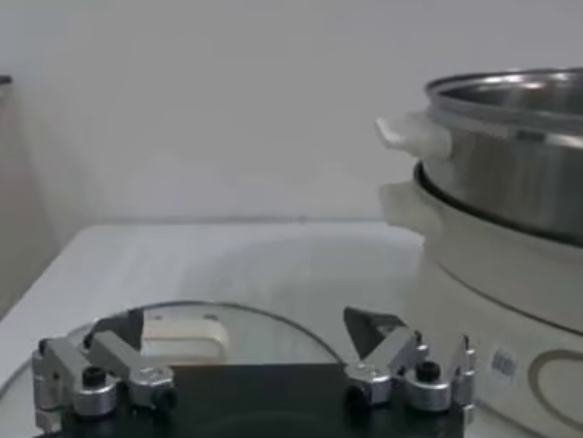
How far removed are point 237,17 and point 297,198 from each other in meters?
0.26

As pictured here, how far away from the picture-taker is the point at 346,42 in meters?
0.66

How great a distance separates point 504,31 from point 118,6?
0.49 m

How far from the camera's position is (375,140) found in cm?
70.4

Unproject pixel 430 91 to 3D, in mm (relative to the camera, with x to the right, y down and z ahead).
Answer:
(104, -97, 394)

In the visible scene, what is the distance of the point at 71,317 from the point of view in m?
0.49

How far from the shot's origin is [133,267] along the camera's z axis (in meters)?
0.59

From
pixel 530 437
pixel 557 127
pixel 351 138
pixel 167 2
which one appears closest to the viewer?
pixel 557 127

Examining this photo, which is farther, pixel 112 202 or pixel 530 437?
pixel 112 202

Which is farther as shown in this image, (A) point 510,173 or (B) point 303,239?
(B) point 303,239

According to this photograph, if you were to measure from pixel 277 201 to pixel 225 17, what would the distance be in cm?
26.1

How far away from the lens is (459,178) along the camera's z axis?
0.36 m

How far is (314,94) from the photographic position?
0.68 metres

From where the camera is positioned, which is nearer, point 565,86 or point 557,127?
point 557,127

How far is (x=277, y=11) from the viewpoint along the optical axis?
25.08 inches

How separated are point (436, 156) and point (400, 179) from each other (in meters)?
0.35

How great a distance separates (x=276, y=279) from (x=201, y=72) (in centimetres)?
29.5

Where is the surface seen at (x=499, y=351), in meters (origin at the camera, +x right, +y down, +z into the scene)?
(0.135, 0.087, 0.357)

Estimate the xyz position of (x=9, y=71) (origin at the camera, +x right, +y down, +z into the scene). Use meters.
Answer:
(-0.389, -0.204, 0.640)

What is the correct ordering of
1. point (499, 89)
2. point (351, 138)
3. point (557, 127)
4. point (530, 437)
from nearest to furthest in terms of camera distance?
point (557, 127) → point (530, 437) → point (499, 89) → point (351, 138)

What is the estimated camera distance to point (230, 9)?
63.2 centimetres

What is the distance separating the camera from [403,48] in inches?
26.07

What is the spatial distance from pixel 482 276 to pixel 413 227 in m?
0.06
